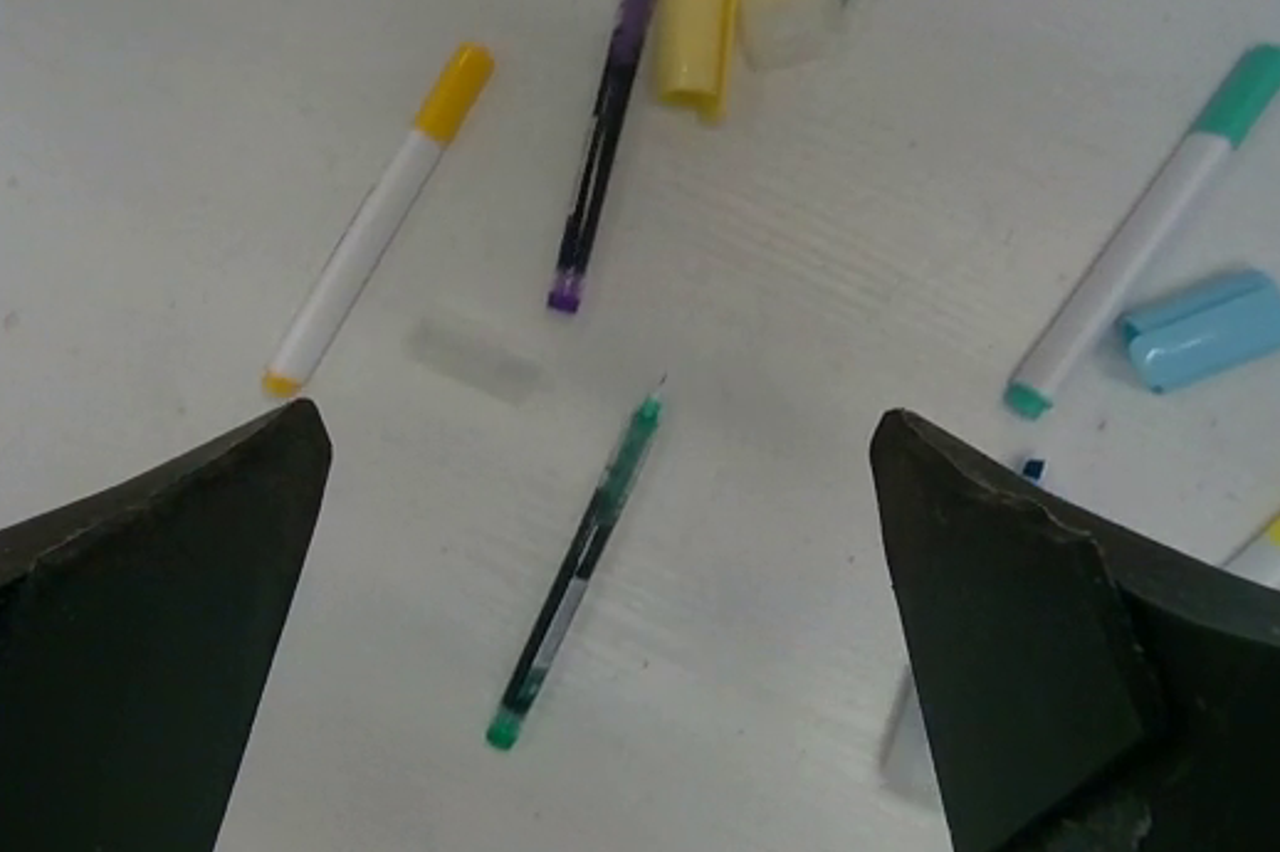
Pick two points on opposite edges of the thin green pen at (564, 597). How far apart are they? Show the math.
True span ≈ 12.2 cm
Opposite edges: (496, 747), (663, 381)
Apparent span = sqrt((663 - 496)^2 + (747 - 381)^2) = 402 px
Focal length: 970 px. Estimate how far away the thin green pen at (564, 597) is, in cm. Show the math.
Depth = focal length * true span / apparent span = 970 * 12.2 / 402 = 29.4 cm
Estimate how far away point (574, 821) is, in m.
0.296
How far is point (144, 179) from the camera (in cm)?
30.9
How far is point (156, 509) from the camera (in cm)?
9.9
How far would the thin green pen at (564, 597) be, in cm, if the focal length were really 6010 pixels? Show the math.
Depth = focal length * true span / apparent span = 6010 * 12.2 / 402 = 182.4 cm
